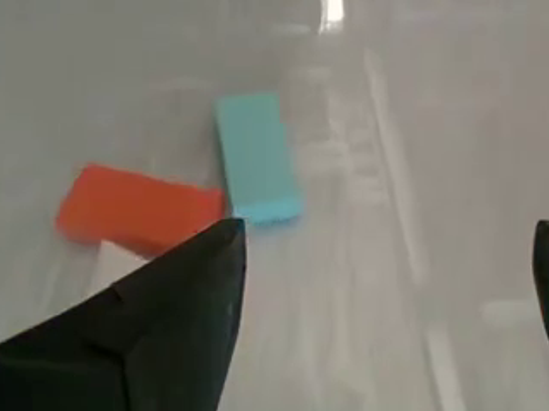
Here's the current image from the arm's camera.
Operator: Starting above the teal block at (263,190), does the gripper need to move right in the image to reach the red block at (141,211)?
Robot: no
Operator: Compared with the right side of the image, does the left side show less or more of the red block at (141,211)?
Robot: more
